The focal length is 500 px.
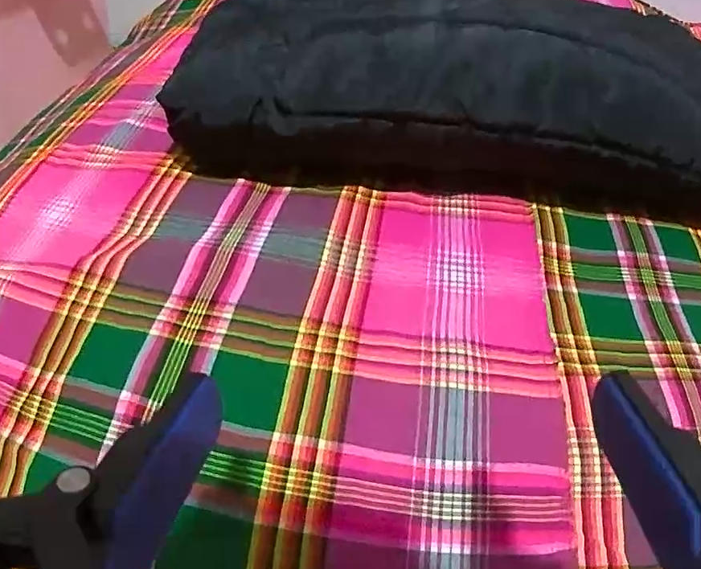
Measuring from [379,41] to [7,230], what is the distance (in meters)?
0.294

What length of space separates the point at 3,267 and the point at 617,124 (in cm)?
41.5

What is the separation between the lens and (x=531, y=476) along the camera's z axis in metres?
0.198

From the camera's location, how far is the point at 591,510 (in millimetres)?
184

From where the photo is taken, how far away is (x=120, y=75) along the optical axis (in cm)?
46.3

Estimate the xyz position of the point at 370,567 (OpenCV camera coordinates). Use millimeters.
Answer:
(5, 113, 174)

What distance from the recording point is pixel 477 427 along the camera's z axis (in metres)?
0.216

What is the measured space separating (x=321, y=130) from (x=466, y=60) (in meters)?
0.102

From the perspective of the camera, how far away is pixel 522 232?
0.313 m

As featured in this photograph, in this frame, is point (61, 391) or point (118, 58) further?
point (118, 58)

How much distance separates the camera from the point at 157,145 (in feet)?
1.187

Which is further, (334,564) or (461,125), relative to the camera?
(461,125)

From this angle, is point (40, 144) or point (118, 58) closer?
point (40, 144)

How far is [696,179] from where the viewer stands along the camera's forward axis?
280mm

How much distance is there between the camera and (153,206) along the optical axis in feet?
1.031

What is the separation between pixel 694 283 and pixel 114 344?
0.365 m

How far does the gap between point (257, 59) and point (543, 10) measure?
0.212 m

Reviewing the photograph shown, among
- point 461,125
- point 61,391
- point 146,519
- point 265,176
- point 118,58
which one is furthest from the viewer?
point 118,58

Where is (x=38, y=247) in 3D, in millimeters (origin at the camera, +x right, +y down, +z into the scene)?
(-208, -19, 281)

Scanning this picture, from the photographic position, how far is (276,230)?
303 millimetres

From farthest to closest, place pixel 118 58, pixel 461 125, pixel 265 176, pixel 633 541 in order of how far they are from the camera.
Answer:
pixel 118 58 → pixel 265 176 → pixel 461 125 → pixel 633 541

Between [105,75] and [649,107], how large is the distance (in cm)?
54.4

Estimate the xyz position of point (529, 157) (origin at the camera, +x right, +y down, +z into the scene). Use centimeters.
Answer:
(11.5, -8.2, 29.7)
